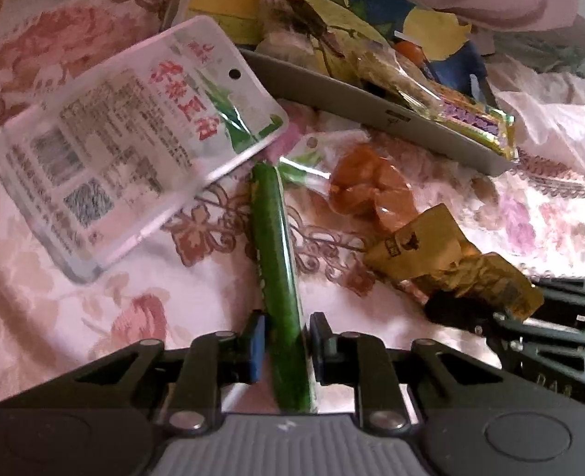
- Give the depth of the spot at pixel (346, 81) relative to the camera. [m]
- About 0.234 metres.
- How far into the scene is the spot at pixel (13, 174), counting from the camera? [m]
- About 0.124 metres.
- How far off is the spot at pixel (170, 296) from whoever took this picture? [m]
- About 0.149 metres.
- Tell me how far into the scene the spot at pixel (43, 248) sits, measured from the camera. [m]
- About 0.122 metres.
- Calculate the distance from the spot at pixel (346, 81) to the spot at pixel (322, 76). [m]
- About 0.026 metres.
